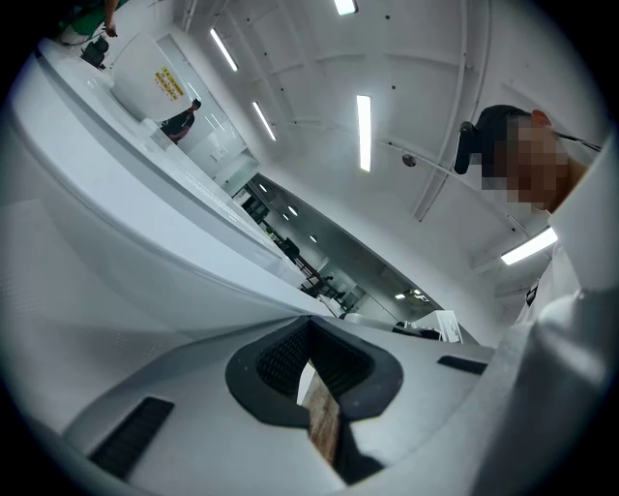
**Are the camera and point 292,115 more than 230cm apart?**
yes

**In the actual world, point 331,141 is how far from point 292,115 in cm?**
approximately 163cm

**What is the depth value of point 374,199 in cm?**
approximately 326cm

**Looking at this photo, what's the depth of point 343,140 in cm?**
approximately 295cm

**What is the distance between the camera and point 398,181 in cm?**
approximately 266cm

**Tell me the distance between the camera and point 247,205. I need it in cm.**
approximately 344cm

**Estimate the distance that separates point 374,199 and point 309,222. I need it in cm.**
approximately 246cm

